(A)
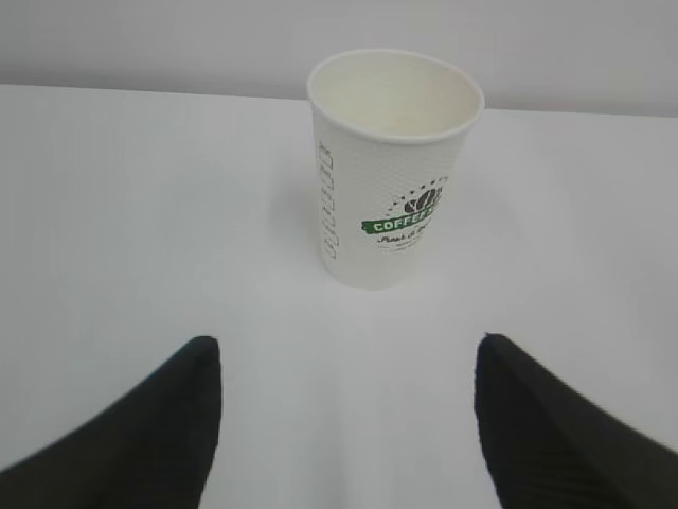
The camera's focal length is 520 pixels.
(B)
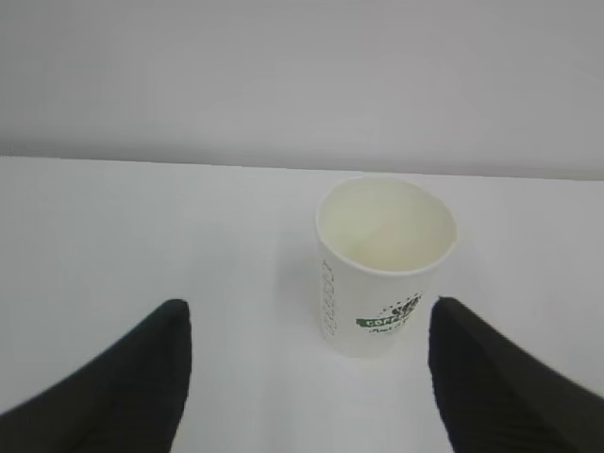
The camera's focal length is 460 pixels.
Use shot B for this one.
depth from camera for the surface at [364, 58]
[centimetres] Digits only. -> 47.1
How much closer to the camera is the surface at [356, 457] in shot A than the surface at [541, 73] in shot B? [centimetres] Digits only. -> 22.8
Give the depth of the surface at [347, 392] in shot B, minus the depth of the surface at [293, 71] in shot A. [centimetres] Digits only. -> -19.7
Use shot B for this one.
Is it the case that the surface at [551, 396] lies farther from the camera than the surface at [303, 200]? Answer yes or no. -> No.
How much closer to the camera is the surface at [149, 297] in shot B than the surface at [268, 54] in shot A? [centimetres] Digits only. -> 12.4
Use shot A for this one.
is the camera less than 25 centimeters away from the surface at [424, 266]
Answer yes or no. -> No.
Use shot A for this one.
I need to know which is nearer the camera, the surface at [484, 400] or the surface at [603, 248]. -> surface at [484, 400]
